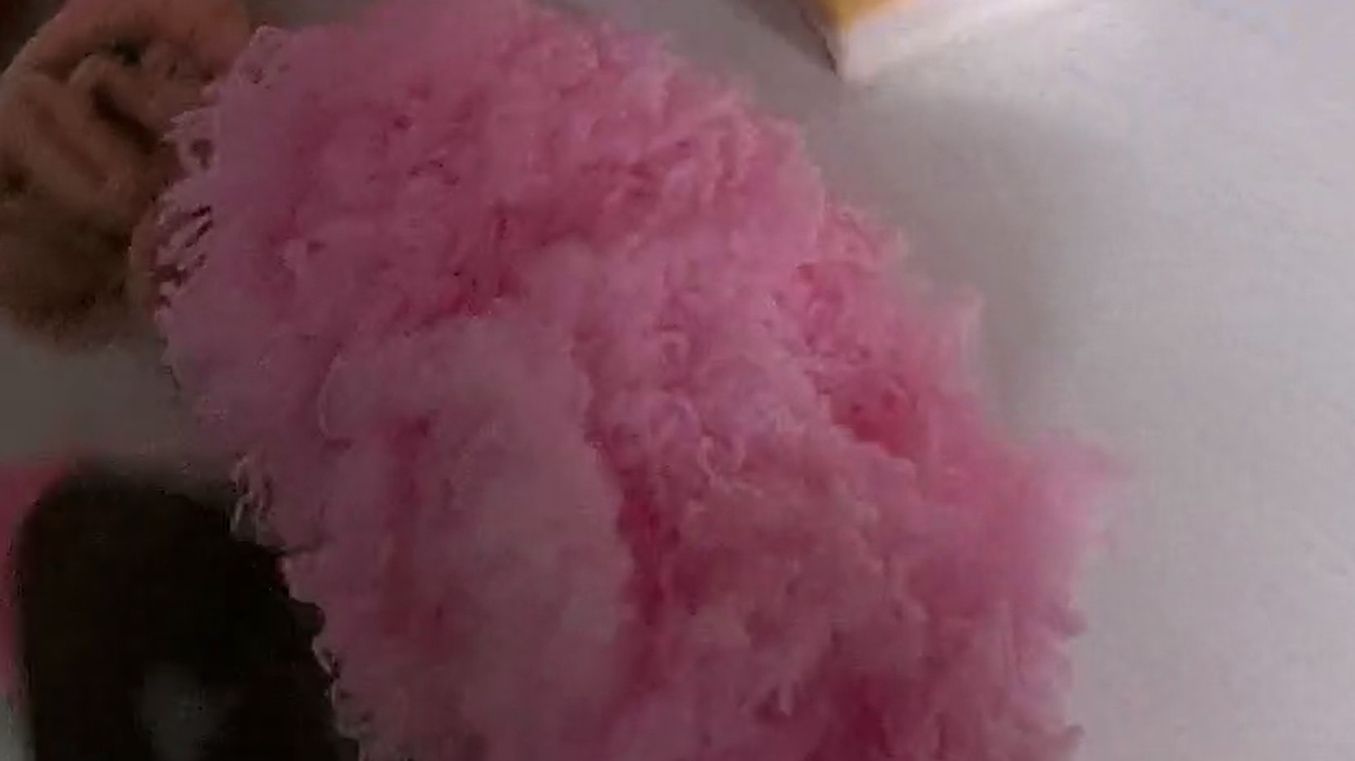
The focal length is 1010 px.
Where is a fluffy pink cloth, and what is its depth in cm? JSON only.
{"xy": [653, 509], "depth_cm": 8.5}
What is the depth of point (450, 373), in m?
0.09
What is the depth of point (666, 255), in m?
0.09
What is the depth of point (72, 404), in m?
0.18
